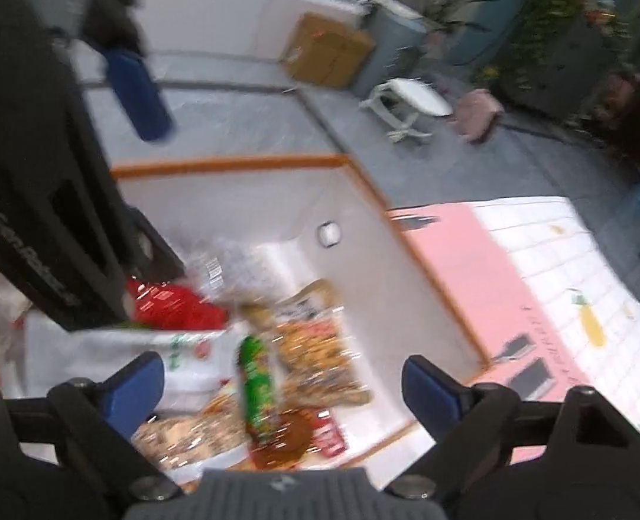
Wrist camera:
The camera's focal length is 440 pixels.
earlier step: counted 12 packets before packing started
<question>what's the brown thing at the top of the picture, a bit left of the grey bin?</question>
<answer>it's a cardboard box sitting on the floor.</answer>
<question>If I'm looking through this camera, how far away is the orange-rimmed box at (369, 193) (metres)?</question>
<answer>~0.36 metres</answer>
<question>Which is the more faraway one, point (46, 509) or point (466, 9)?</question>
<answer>point (466, 9)</answer>
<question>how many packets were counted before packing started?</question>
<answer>12 packets</answer>
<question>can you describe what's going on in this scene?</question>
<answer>a gripper with blue pads is held over a white box with an orange-brown rim that has several packaged snacks in it. a dark robot part reaches in from the left, and a pink and white cloth lies to the right. behind it there's a grey floor with a small white stool, a cardboard box, a bin and some plants.</answer>
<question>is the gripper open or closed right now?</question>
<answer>it's open, with the two blue-padded fingers spread wide apart.</answer>
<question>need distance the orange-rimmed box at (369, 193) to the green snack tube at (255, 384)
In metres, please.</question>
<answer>~0.17 metres</answer>
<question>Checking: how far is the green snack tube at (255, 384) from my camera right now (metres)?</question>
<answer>~0.30 metres</answer>
